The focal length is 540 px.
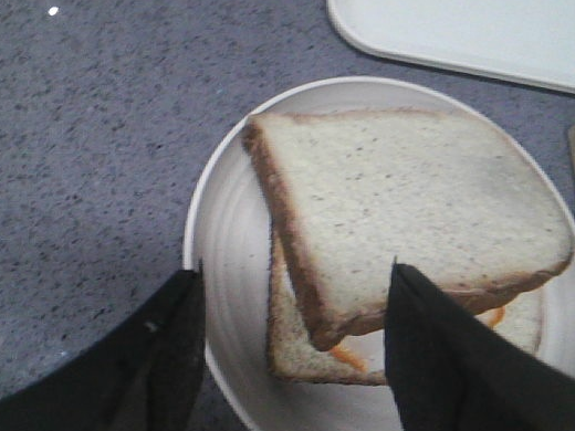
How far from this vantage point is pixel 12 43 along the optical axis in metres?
0.270

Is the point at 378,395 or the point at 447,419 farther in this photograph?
the point at 378,395

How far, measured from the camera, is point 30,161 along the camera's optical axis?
9.95 inches

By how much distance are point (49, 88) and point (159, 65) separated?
0.056 m

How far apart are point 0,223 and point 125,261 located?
0.182 ft

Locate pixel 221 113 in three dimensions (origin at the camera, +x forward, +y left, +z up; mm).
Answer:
(284, 35, 54)

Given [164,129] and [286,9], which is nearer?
[164,129]

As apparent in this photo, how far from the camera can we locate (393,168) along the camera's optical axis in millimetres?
249

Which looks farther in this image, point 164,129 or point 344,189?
point 164,129

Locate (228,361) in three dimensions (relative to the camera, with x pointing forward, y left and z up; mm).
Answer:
(226, 24, -59)

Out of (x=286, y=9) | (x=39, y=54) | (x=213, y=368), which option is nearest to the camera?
(x=213, y=368)

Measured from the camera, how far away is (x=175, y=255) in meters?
0.254

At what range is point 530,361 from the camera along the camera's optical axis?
80 mm

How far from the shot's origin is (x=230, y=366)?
0.226 m

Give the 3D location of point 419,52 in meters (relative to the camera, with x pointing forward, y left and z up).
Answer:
(0.316, -0.079, 0.097)

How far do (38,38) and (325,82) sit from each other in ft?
0.487

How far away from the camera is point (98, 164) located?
0.260m

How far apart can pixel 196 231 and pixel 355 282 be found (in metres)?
0.073

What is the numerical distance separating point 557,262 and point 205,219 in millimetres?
156

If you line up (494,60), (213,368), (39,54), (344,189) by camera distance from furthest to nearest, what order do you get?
(494,60), (39,54), (344,189), (213,368)

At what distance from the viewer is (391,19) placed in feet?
1.091

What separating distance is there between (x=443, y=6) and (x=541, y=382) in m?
0.324

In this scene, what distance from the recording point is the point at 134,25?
290mm
